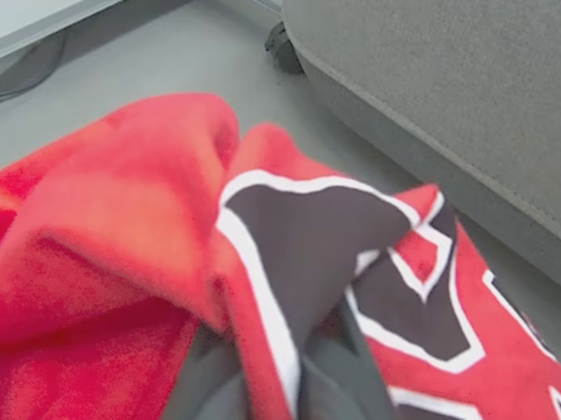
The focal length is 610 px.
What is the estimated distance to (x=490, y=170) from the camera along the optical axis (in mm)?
443

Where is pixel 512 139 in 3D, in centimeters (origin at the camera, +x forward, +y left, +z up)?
(41.2, -16.0, 4.8)

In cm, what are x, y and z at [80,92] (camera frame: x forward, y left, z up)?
(68.1, 22.3, 13.1)

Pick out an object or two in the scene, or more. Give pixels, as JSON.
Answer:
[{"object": "clothing", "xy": [61, 287]}]

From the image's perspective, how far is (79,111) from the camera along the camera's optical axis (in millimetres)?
662

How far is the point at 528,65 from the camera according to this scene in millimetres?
377

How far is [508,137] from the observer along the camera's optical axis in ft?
1.361

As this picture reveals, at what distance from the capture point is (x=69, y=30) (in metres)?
0.748

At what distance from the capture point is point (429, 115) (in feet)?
1.512

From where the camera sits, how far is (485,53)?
0.397 meters

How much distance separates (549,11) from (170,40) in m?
0.500

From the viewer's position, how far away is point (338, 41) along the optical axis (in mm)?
500
